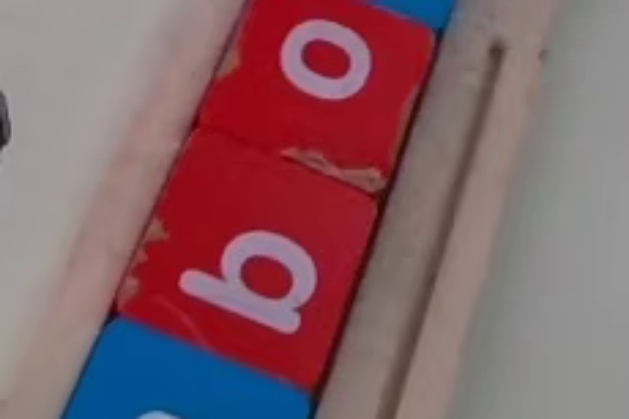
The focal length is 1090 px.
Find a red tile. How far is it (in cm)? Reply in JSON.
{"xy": [252, 253], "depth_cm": 16.3}
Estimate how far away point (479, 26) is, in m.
0.19
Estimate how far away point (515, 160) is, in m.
0.18
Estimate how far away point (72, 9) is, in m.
0.18
